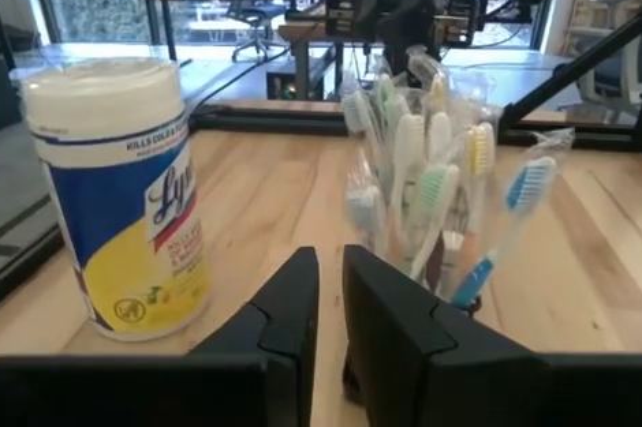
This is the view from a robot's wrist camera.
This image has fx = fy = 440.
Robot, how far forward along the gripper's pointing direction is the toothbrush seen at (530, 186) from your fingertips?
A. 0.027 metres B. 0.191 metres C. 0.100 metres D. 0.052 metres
C
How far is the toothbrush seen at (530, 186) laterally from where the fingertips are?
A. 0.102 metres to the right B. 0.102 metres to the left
A
